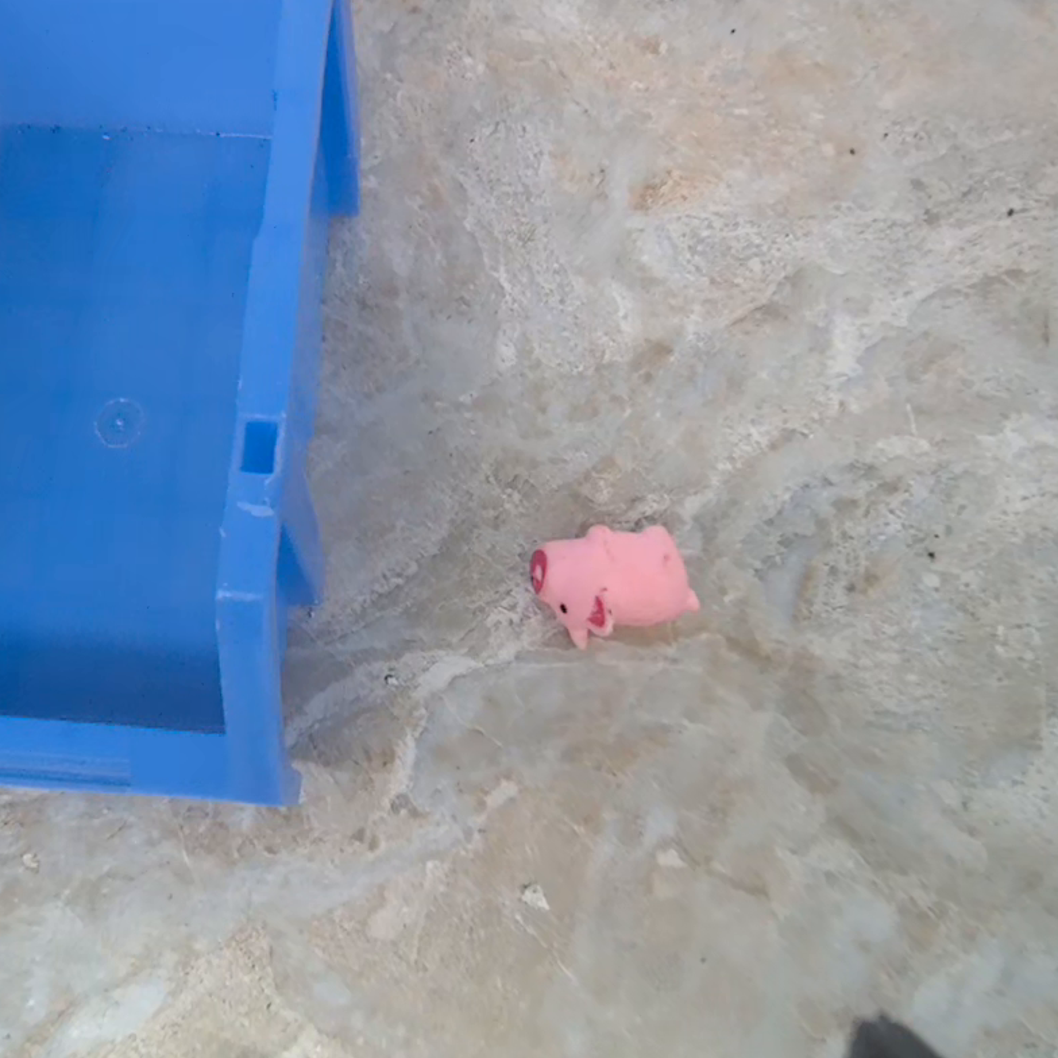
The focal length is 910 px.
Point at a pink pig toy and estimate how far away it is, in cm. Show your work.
Pixel: (603, 578)
Edge pixels: (546, 605), (679, 556)
Size in pixels = √((679 − 546)² + (605 − 556)²) = 142 px
Physical size ≈ 4.2 cm
Distance = focal length × physical size ÷ size in pixels = 910 × 4.2 ÷ 142 = 26.9 cm
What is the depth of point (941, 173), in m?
0.33
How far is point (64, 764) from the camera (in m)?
0.23
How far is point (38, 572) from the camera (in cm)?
29.6
